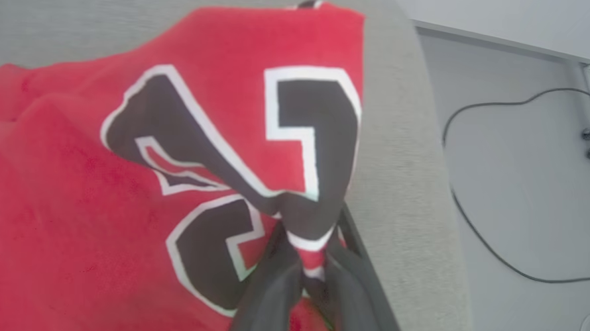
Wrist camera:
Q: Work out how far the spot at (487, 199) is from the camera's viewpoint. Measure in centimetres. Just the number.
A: 92.2
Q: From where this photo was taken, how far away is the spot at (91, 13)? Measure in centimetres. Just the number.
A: 22.9
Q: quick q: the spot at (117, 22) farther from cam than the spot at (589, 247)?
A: No
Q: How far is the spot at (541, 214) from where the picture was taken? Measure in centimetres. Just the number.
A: 98.5
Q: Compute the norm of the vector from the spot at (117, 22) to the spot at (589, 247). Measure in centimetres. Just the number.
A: 141.6
